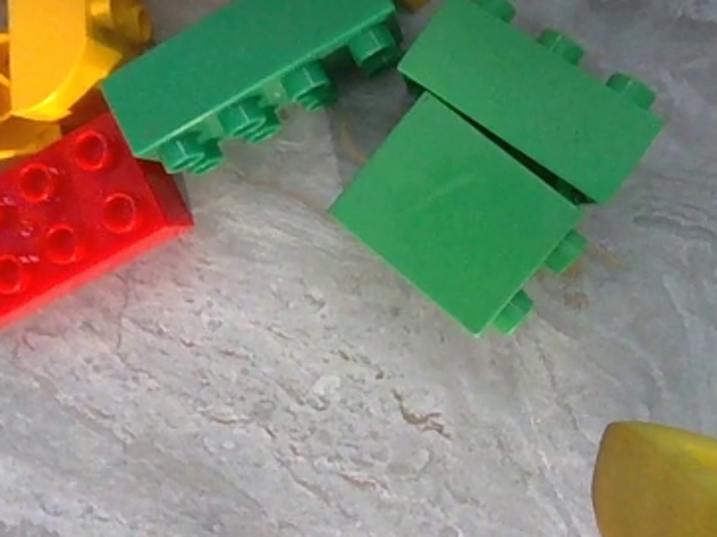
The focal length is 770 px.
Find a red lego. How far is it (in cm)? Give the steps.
Pixel: (46, 224)
Opposite edges: (11, 168), (77, 285)
Span in the image = sqrt((77 - 11)**2 + (285 - 168)**2) = 134 px
Real span ~ 3.2 cm
Depth = focal length * real span / span in the image = 770 * 3.2 / 134 = 18.4 cm
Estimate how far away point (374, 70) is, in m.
0.185
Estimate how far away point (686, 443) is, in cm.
8.4
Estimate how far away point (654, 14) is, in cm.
17.3
